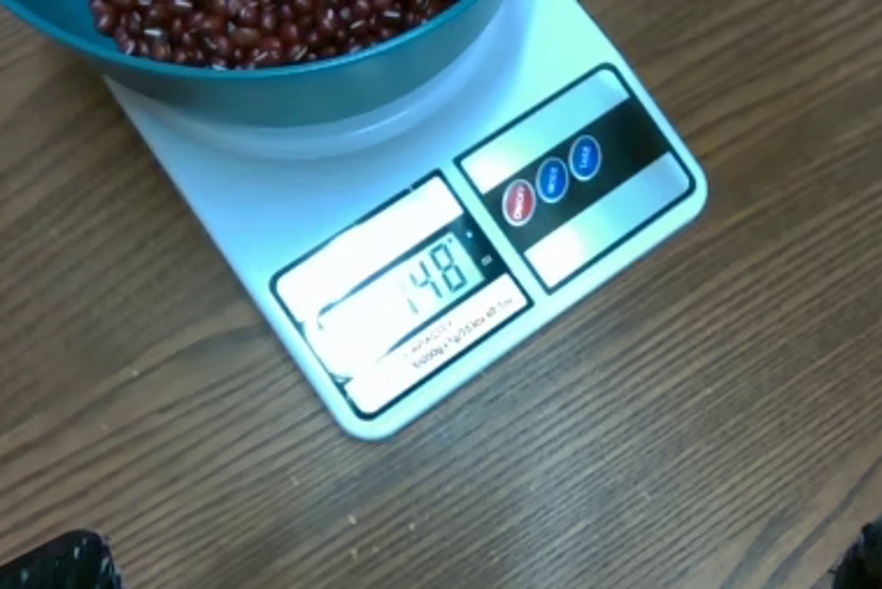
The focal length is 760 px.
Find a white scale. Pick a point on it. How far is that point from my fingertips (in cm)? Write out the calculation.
Where the fingertips would meet: pixel (479, 577), depth ~ 9.5 cm
White scale: pixel (424, 222), depth ~ 24.9 cm
Ahead = object depth - fingertip depth = 24.9 - 9.5 = 15.4 cm
Right of the fingertips ~ -2.0 cm
Down from the fingertips ~ -6.2 cm
Straight-line distance = sqrt(ahead**2 + right**2 + down**2) = sqrt(15.4**2 + (-2.0)**2 + (-6.2)**2) = 16.7 cm
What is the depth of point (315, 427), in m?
0.25
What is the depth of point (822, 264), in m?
0.28
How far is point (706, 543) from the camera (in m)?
0.25
